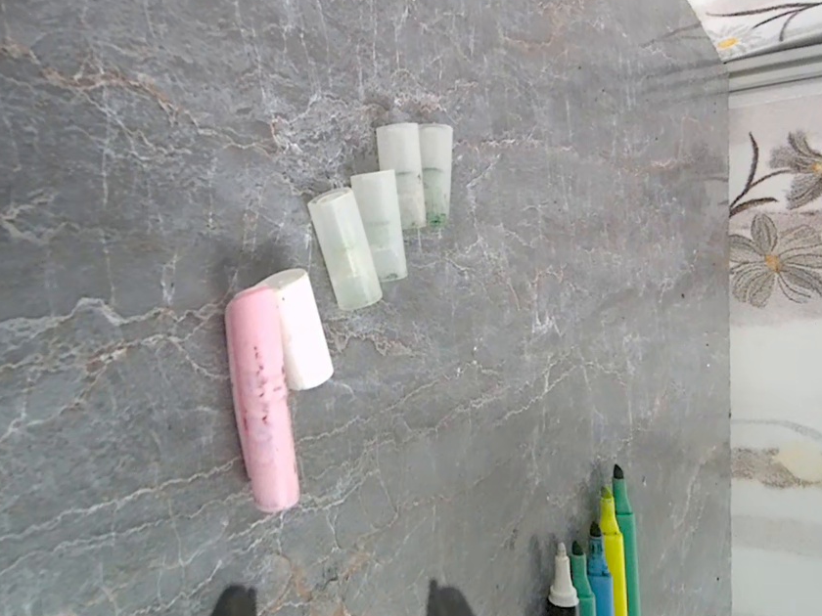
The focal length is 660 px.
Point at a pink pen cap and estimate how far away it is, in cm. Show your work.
Position in the image: (257, 363)
Edge pixels: (249, 288), (273, 511)
Apparent size = √((273 − 249)² + (511 − 288)²) = 224 px
Physical size ≈ 5.9 cm
Depth = focal length × physical size / apparent size = 660 × 5.9 / 224 = 17.4 cm
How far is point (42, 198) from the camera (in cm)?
14.8
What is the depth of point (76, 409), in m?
0.153
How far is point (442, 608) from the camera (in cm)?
8.9
